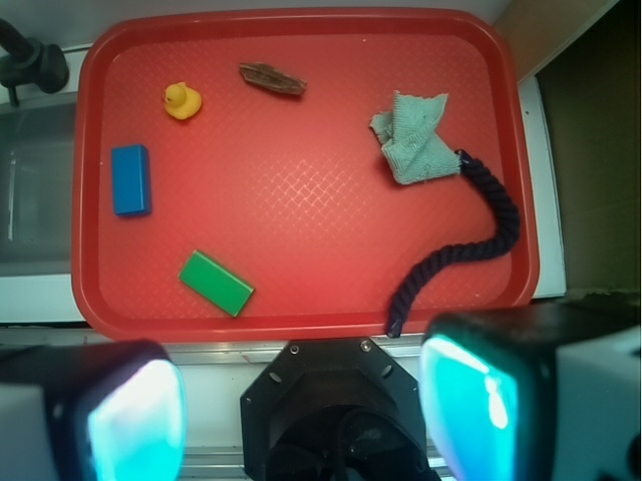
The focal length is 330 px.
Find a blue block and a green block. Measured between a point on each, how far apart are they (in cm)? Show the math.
Blue block: at (131, 180), depth ≈ 29.3 cm
Green block: at (217, 282), depth ≈ 28.9 cm
Offset across the image ≈ 12.0 cm
Depth offset = 29.3 - 28.9 = 0.4 cm
Total distance = √(offset across the image² + depth offset²) = √(12.0² + 0.4²) = 12.0 cm
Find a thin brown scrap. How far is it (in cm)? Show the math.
Location: (272, 78)
Edges: (238, 67), (305, 90)
Apparent size = √((305 - 238)² + (90 - 67)²) = 71 px
Real size ≈ 6.8 cm
Depth = focal length × real size / apparent size = 330 × 6.8 / 71 = 31.6 cm
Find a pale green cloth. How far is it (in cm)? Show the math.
Location: (414, 139)
Edges: (406, 96), (422, 180)
Apparent size = √((422 - 406)² + (180 - 96)²) = 86 px
Real size ≈ 7.5 cm
Depth = focal length × real size / apparent size = 330 × 7.5 / 86 = 28.8 cm
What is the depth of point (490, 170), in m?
0.31
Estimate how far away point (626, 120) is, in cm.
23.4
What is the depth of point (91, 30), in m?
0.31
